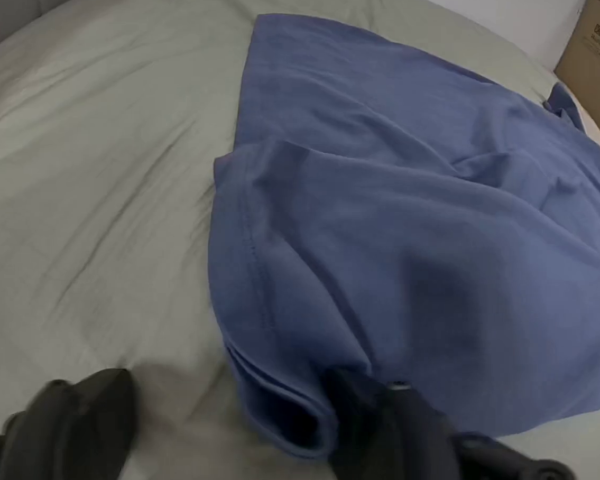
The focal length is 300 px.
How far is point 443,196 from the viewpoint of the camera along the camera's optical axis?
19.4 cm

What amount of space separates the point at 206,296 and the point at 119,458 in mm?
76

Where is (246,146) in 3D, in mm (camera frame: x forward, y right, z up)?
(163, -29, 53)

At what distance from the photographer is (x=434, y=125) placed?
9.02 inches

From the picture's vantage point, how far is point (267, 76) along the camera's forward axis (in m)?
0.206

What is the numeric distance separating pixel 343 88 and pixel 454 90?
0.147 metres

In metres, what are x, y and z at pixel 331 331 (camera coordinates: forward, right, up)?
(0.137, 0.016, -0.042)

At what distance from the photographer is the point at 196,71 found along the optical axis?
0.201 metres

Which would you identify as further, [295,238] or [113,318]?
[295,238]

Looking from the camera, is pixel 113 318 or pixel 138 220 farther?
pixel 138 220

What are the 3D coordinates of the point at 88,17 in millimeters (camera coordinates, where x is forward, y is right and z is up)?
(274, -274, 329)

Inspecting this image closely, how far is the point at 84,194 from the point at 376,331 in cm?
16.9

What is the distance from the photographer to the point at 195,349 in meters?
0.102

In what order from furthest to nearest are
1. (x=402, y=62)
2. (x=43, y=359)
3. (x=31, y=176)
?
(x=402, y=62) > (x=31, y=176) > (x=43, y=359)

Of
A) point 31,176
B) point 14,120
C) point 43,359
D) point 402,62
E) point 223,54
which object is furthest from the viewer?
point 402,62

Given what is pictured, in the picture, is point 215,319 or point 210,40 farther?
point 210,40

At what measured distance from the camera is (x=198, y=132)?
0.532 ft

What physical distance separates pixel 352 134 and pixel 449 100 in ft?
0.447

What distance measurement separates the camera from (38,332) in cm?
8.6

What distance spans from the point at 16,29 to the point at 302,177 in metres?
0.572

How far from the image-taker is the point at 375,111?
0.743 ft

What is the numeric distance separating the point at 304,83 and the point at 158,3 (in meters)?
0.305

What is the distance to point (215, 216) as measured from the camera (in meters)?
0.133
